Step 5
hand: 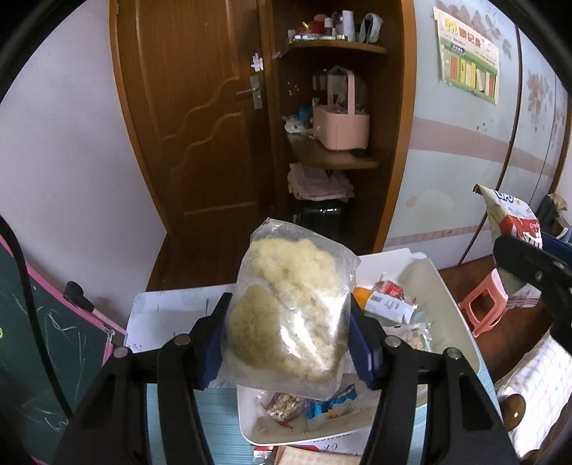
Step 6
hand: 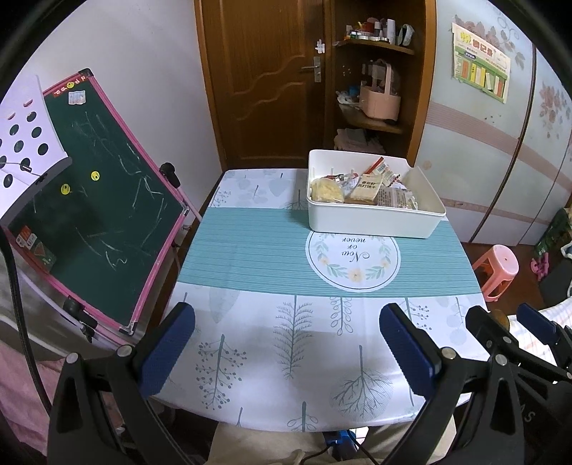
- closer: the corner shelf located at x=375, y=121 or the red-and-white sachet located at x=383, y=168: The red-and-white sachet
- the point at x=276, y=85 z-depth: 1.22 metres
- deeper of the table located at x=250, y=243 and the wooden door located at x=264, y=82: The wooden door
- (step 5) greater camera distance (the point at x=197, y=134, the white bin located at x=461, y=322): The point at x=197, y=134
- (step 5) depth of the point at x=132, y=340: 0.32 metres
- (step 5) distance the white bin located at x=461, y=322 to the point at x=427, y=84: 0.67 metres
